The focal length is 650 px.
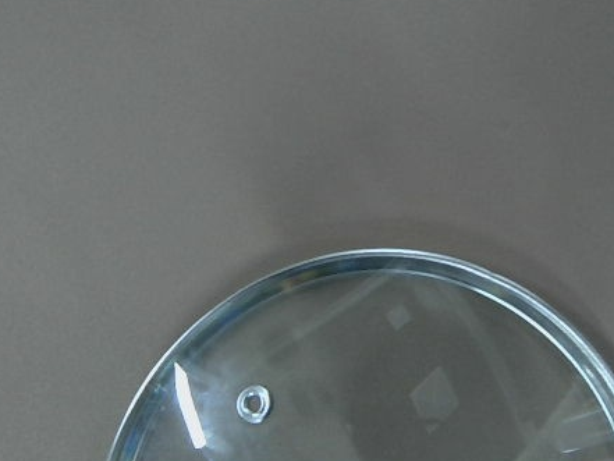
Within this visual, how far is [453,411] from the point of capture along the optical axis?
0.209 meters

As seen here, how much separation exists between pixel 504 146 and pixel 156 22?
12.9 cm

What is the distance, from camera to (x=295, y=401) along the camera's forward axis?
0.697 ft

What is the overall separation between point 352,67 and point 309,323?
0.292ft

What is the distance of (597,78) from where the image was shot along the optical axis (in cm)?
21.8

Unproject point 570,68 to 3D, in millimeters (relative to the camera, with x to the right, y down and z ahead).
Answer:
(93, -57, 219)

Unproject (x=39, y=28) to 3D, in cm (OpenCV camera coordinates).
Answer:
(-9.3, -7.0, 22.9)

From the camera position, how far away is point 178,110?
0.739 ft

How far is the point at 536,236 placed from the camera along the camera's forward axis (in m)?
0.217

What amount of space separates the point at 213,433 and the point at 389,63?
136 millimetres

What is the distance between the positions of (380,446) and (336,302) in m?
0.047

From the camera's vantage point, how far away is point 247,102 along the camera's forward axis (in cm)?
22.4

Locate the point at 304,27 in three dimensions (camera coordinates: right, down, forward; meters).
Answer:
(-0.001, -0.071, 0.224)

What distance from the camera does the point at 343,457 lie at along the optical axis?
210mm

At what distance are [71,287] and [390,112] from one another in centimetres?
12.3

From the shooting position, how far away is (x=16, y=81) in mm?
229

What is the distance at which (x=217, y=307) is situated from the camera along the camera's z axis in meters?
0.214

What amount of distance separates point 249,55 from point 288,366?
4.21 inches
